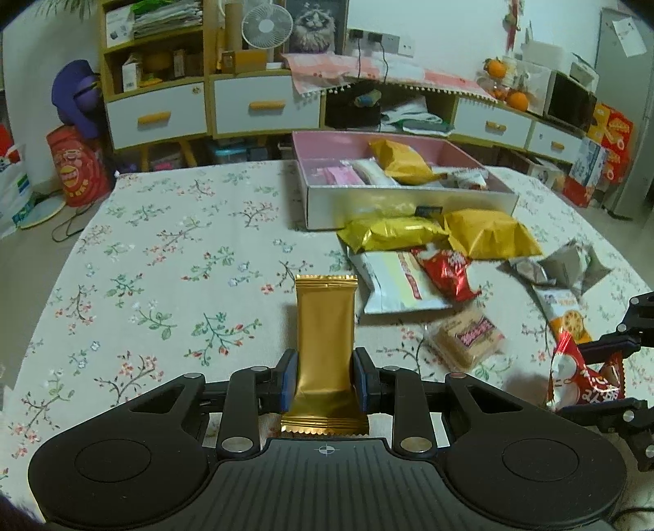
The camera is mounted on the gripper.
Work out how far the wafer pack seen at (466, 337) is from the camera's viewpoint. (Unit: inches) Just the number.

7.2

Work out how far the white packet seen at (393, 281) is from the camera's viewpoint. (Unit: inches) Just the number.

8.9

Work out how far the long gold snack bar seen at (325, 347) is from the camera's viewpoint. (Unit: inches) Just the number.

6.0

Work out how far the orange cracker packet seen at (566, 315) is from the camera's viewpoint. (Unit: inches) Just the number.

8.1

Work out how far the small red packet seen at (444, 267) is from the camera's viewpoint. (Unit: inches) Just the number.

8.5

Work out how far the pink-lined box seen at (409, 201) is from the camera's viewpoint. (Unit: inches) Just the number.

11.2

